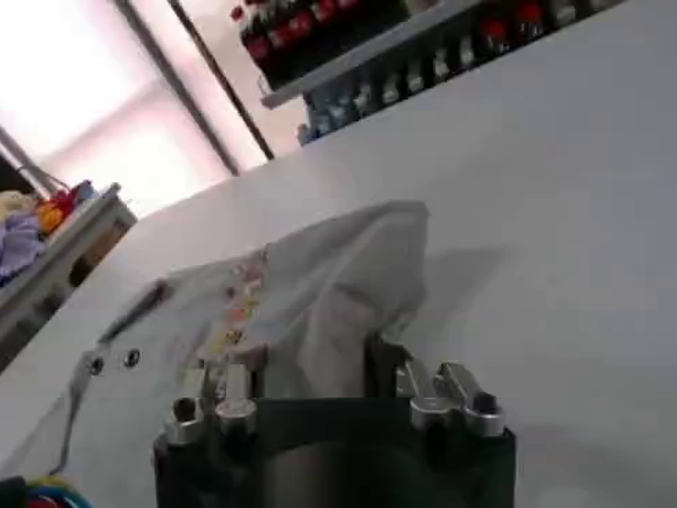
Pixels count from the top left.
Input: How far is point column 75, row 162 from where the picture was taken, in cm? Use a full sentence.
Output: Relative to the camera, point column 75, row 162 sits at a depth of 242.3 cm.
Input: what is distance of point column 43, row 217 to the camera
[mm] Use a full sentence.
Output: Along the camera's viewing axis, point column 43, row 217 is 1146 mm out.
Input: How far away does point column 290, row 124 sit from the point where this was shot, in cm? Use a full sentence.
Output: The range from the camera to point column 290, row 124 is 207.3 cm.
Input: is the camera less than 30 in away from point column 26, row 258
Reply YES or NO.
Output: NO.
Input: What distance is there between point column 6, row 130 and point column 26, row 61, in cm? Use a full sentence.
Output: Measured point to point, point column 6, row 130 and point column 26, row 61 are 49.1 cm apart.
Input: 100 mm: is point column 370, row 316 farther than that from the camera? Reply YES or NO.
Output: YES.
